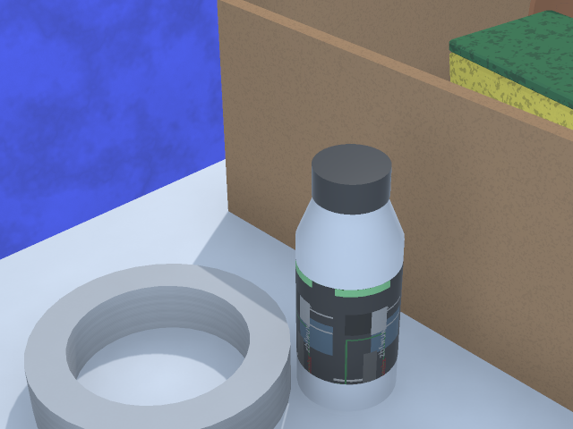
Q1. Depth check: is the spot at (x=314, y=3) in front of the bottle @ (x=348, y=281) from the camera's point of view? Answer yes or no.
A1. no

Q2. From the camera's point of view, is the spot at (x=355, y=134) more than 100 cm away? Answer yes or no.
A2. no

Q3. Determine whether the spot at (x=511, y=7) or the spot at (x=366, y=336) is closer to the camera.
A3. the spot at (x=366, y=336)

